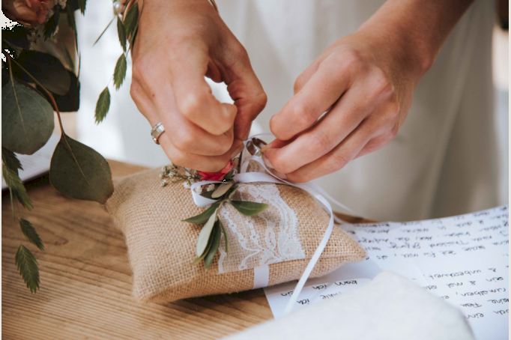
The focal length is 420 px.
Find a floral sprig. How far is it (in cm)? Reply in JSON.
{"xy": [212, 212], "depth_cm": 30.4}
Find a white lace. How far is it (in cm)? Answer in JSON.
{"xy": [259, 231], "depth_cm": 30.6}
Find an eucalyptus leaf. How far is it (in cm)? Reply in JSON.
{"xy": [80, 171], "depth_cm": 29.7}
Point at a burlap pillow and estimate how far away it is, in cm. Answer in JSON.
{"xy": [245, 238], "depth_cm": 30.1}
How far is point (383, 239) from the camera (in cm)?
38.2
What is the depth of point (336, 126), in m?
0.30
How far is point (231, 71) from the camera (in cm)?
30.9
